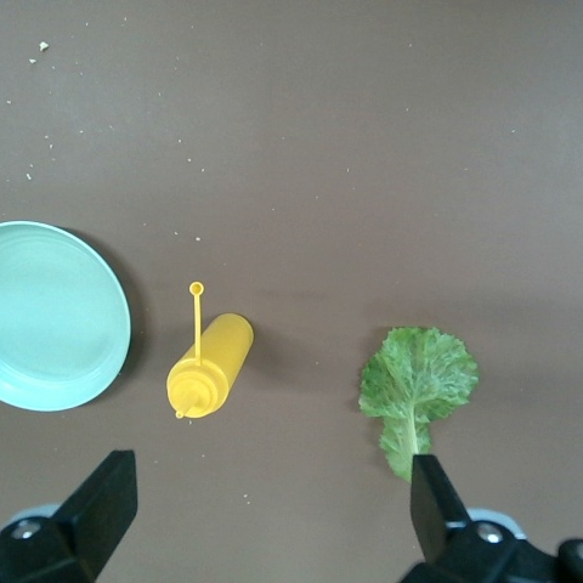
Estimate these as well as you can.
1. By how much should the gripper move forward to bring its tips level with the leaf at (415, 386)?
0.307 metres
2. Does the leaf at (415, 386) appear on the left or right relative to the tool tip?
right
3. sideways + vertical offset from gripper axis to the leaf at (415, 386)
right: 0.122 metres / down: 0.071 metres
